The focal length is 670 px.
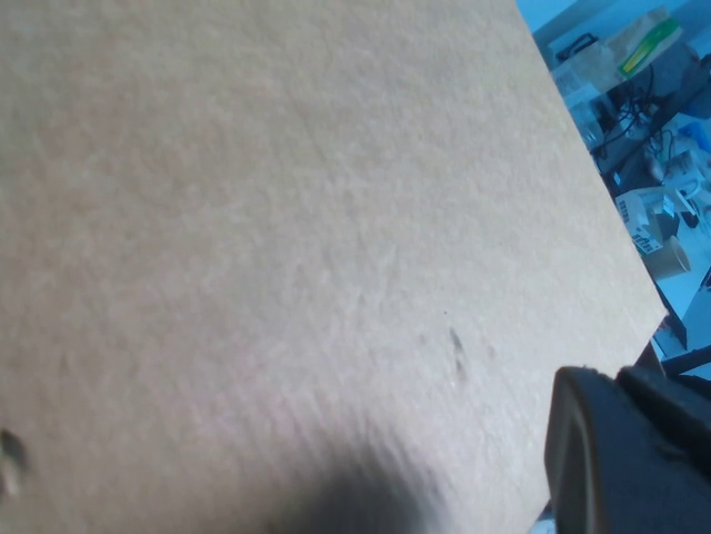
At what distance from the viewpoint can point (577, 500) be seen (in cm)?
10.0

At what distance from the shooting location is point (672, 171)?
1614 mm

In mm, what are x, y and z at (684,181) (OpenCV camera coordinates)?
(778, -218, 1619)

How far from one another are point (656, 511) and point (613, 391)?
1.29 inches

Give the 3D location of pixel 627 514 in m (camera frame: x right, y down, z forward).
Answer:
(0.029, 0.025, 0.072)

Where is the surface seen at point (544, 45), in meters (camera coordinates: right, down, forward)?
(0.335, -0.408, 1.216)

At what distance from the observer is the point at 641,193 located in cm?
113.3

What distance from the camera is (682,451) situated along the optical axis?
0.087 meters

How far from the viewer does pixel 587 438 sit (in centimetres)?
9.2

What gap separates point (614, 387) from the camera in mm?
106

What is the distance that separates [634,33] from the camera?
3.603 ft

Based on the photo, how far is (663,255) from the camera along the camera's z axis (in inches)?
45.15

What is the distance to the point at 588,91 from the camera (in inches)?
45.59
